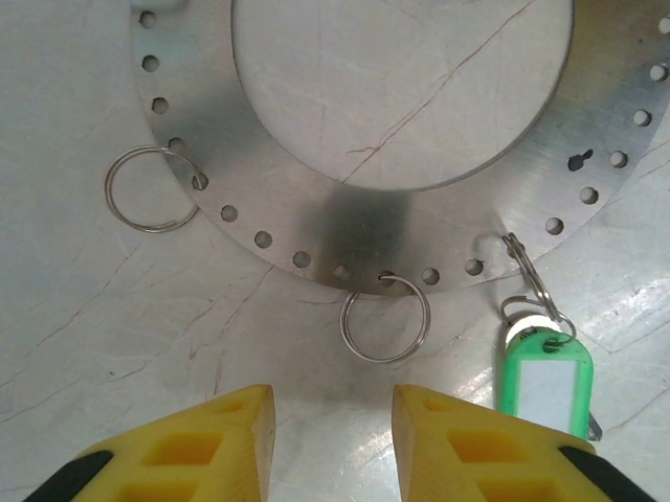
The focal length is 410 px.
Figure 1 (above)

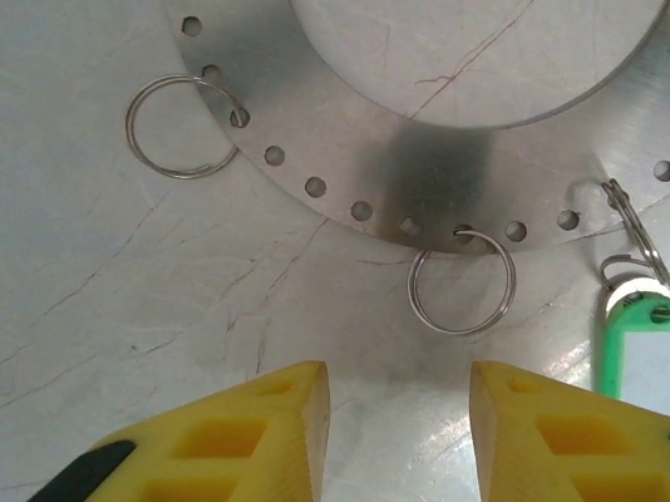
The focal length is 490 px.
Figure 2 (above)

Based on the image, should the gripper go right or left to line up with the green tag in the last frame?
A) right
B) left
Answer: A
